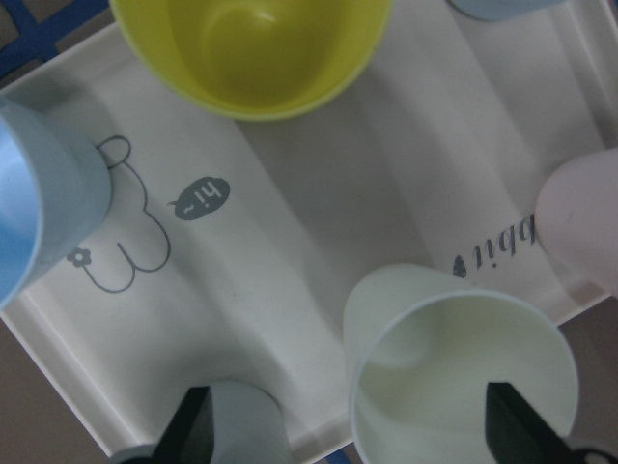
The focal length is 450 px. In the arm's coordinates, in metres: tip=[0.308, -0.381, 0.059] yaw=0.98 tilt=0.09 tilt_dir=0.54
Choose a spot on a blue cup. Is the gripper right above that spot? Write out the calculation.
Blue cup: pixel (54, 176)
Where the gripper would land: (346, 394)
Offset right in the image ≈ -0.088 m
Offset up in the image ≈ 0.079 m
Image right, in the arm's axes = (cos(yaw), sin(yaw)) = (cos(0.98), sin(0.98)) = (0.557, 0.830)
Image up, in the arm's axes = (-sin(yaw), cos(yaw)) = (-0.830, 0.557)
Move = offset right × image right + offset up × image up = -0.088 × (0.557, 0.830) + 0.079 × (-0.830, 0.557) = (-0.115, -0.029) m
New position = tip + move = (0.308, -0.381) + (-0.115, -0.029) = (0.193, -0.410) m
Distance to move = √((-0.115)² + (-0.029)²) = 0.119 m
Lined up (within 0.02 m)? 0.119 ≥ 0.02, so no
